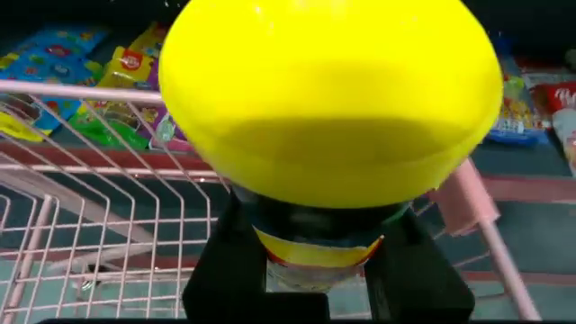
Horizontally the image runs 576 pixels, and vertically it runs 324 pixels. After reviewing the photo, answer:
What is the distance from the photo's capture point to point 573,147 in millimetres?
441

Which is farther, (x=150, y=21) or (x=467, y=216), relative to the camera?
(x=150, y=21)

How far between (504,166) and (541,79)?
0.207 m

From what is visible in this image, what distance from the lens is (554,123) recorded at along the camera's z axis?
18.10 inches

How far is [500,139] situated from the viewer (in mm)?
427

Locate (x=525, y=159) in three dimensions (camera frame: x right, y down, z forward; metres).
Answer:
(0.355, -0.014, 0.434)

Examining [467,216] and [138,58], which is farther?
[138,58]

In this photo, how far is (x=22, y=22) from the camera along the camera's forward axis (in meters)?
0.504

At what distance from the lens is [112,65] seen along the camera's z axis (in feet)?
1.477

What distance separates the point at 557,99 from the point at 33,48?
2.765 ft

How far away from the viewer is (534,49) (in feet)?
1.886

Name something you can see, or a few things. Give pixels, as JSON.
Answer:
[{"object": "yellow lid", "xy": [329, 90]}]

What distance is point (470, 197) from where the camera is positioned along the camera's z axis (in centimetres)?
16.0

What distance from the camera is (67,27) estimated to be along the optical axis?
497 millimetres

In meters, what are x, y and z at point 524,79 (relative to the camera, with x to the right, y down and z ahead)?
(0.413, -0.156, 0.506)

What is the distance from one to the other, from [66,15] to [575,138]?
2.778 feet

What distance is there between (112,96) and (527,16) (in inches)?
26.87
